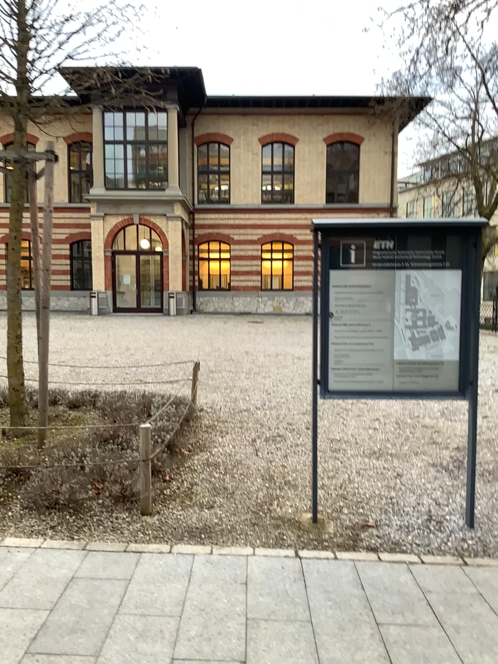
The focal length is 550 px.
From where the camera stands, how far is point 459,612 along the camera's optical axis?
263cm

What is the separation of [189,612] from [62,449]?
220 cm

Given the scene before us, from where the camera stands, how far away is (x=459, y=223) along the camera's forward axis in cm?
345

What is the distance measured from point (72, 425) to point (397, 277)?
121 inches

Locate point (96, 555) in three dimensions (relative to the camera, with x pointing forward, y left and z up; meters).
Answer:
(3.07, 0.85, -1.28)

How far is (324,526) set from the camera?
3.57 meters

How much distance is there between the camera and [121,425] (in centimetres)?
495

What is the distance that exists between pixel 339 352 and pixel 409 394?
0.52m

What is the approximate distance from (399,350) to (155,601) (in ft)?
6.85

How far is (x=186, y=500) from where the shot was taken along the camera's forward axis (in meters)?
3.88

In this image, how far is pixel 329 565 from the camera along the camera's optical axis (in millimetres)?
3062

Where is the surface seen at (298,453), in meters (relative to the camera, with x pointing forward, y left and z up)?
(4.84, -0.44, -1.14)

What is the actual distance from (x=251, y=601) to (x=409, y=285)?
2108mm

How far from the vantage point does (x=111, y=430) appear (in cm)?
483

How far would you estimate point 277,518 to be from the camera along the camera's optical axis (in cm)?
365

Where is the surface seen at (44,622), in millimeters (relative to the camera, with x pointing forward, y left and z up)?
(2412, 894, -1306)

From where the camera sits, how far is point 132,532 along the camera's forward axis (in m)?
3.36

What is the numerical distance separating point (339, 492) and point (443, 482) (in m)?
0.84
